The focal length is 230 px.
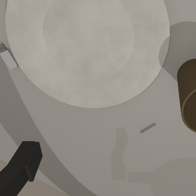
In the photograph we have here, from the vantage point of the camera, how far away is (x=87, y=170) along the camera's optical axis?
0.565 metres

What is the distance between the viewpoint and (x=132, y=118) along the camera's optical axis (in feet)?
1.549

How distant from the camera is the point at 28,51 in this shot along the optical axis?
1.357ft

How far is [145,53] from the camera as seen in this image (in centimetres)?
38.8

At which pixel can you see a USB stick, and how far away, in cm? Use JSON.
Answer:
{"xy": [7, 56], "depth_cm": 42.8}

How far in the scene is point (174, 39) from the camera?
379 mm

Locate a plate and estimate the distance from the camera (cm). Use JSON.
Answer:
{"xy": [88, 35], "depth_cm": 39.2}

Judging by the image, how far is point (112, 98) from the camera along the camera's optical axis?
17.28 inches

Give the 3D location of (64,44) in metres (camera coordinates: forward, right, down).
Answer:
(0.406, -0.056, -0.091)

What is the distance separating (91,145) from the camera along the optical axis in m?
0.523

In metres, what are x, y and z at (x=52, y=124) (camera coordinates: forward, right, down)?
(0.505, -0.094, 0.056)

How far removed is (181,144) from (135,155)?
104 mm

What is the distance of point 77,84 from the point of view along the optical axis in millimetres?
439

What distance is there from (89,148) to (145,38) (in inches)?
10.88
